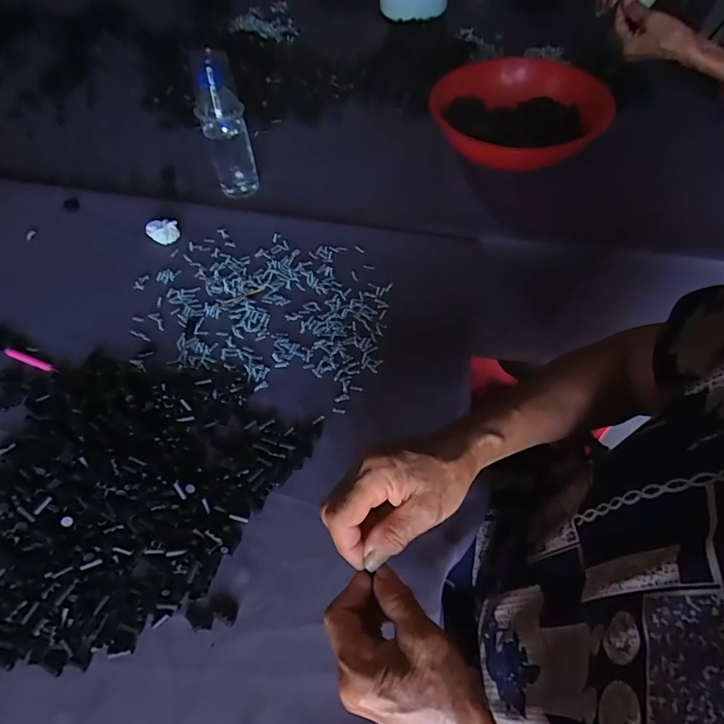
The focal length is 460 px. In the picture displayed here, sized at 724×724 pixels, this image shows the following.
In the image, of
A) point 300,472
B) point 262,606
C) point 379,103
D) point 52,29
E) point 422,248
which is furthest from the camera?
point 52,29

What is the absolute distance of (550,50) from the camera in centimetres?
83.6

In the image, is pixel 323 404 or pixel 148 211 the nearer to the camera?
pixel 323 404

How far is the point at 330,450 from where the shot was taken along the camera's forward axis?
0.45m

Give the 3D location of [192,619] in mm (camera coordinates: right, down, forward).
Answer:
(-138, 210, 374)

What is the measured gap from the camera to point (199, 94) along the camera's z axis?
1.913 ft

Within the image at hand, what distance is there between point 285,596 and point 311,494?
3.41 inches

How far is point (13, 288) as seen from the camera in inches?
23.31

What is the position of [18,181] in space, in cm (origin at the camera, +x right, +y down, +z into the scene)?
(-54.5, -28.7, 72.9)

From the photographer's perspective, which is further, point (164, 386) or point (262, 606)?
point (164, 386)

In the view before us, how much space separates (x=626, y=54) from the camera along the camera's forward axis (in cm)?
66.2

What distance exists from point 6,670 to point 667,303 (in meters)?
0.78

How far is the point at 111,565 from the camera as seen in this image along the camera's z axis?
39.5cm

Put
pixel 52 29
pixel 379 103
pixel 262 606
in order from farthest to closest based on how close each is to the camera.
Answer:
pixel 52 29, pixel 379 103, pixel 262 606

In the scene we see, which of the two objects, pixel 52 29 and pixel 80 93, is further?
pixel 52 29

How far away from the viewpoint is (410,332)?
716 millimetres

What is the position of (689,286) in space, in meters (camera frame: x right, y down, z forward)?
(0.409, -0.095, 0.573)

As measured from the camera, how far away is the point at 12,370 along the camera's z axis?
0.52m

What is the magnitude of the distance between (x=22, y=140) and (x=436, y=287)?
2.577 feet

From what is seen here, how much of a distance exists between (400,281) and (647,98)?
0.46 m

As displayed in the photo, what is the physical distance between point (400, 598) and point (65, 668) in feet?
0.94

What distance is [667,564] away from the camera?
0.23 metres

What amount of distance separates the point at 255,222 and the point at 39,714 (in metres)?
0.56
